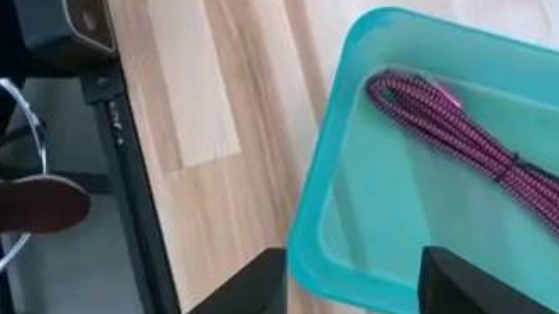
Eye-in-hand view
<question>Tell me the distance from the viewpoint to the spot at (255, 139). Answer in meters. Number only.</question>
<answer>0.307</answer>
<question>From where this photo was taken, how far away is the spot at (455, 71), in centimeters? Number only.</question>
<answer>28.3</answer>
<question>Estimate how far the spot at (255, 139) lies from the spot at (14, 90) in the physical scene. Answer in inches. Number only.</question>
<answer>38.4</answer>
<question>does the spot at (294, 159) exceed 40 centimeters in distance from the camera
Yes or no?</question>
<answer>No</answer>
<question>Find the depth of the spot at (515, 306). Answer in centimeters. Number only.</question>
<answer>7.5</answer>
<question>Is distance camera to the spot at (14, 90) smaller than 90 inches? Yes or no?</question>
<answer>Yes</answer>
